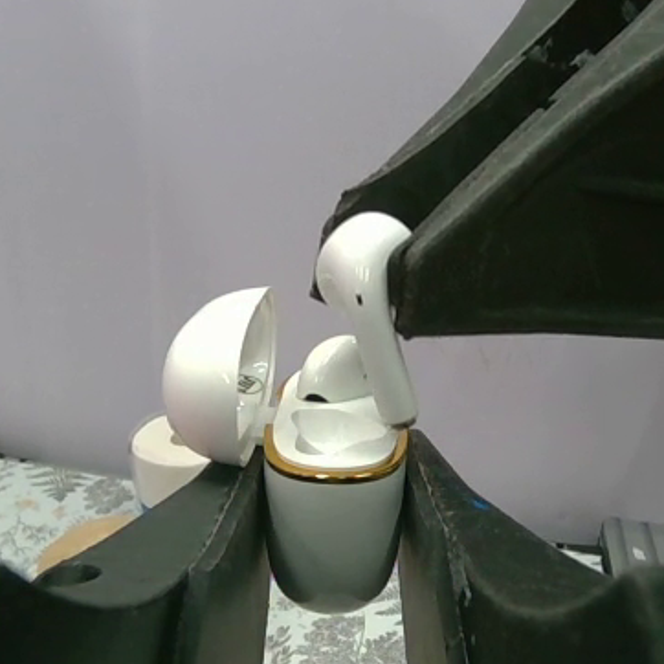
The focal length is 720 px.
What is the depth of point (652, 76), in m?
0.106
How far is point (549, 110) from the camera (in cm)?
11.0
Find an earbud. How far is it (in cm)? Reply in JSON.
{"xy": [354, 254], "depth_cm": 10.3}
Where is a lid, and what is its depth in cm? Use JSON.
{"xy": [217, 373], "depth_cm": 10.5}
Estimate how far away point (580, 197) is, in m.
0.108
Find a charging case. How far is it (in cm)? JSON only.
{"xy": [334, 461], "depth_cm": 10.8}
